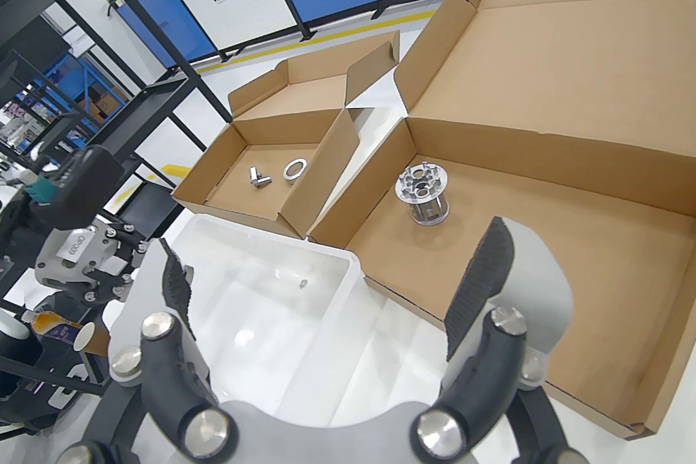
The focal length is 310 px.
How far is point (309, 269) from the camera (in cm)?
39.4
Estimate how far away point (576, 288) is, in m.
0.259
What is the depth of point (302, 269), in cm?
40.3
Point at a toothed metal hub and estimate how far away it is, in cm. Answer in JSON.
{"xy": [420, 187], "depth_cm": 33.2}
